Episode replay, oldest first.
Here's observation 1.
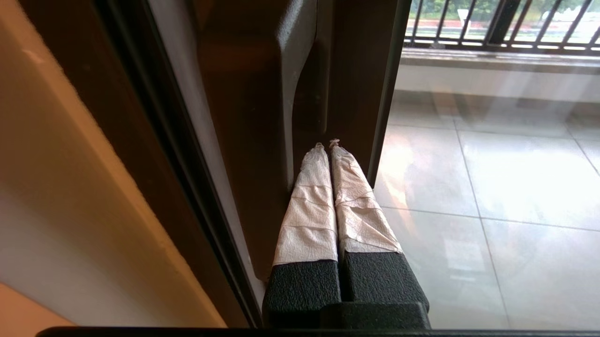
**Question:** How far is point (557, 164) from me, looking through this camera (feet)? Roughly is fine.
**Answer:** 4 ft

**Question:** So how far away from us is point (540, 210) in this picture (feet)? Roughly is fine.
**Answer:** 4 ft

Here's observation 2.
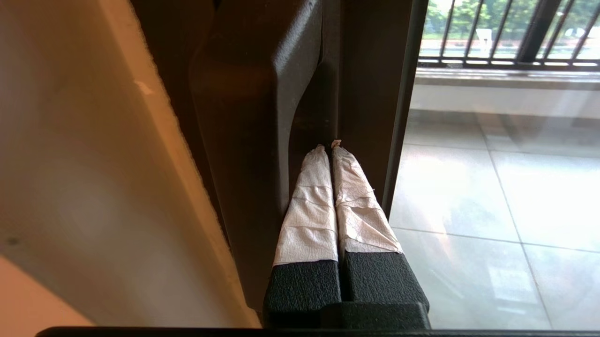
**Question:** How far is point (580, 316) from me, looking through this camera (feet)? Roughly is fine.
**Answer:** 3 ft

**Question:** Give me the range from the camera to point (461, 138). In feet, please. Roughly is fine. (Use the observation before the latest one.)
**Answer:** 5 ft

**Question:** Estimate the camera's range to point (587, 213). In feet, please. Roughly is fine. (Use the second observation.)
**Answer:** 4 ft

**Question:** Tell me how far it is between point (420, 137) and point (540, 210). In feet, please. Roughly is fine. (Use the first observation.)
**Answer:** 2 ft

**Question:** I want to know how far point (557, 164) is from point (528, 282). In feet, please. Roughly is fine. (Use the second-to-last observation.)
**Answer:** 2 ft

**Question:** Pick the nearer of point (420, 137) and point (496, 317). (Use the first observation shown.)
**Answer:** point (496, 317)

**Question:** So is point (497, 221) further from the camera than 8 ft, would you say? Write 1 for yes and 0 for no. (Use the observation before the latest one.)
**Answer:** 0

